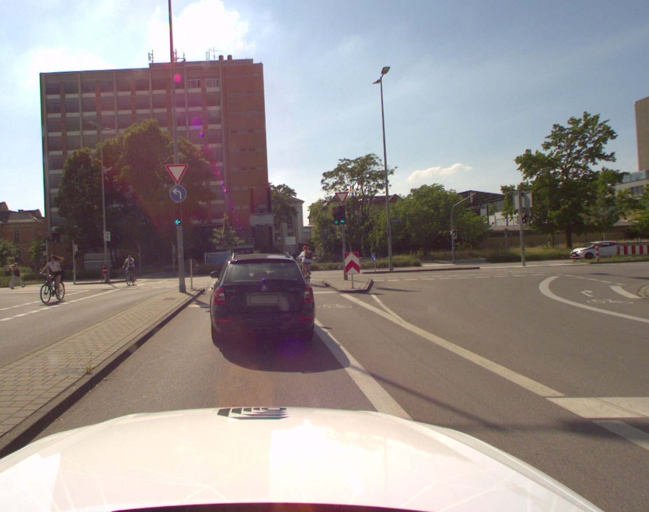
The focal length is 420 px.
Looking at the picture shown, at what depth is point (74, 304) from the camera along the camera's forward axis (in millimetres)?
12748

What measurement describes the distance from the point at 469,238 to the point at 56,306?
145ft

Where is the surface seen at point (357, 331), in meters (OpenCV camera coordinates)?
(0.50, 1.37, 8.00)

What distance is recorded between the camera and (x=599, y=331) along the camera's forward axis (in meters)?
8.37

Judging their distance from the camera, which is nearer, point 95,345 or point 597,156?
point 95,345

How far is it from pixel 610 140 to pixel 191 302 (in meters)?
52.4

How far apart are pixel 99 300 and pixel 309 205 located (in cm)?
6749

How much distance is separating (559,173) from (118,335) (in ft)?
188

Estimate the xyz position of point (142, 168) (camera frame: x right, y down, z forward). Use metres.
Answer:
(-22.62, -10.68, 48.67)

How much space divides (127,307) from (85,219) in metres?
48.6

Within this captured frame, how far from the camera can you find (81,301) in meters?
13.8

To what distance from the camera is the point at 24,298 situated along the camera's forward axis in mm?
16661

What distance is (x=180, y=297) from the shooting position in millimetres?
12531

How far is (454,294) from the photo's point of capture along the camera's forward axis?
45.4 ft

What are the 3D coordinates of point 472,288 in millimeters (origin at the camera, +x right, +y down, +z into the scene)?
(4768, 1069, 15539)

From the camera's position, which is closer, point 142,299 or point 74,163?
point 142,299

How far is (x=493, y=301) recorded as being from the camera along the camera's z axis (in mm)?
12292

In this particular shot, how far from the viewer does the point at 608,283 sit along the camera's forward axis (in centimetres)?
1572

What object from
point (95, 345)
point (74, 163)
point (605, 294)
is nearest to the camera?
point (95, 345)

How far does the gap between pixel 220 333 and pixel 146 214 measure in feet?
155

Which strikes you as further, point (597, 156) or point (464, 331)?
point (597, 156)

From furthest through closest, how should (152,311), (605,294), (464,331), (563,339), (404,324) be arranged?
(605,294) > (152,311) > (404,324) > (464,331) > (563,339)

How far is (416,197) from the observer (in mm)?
48686
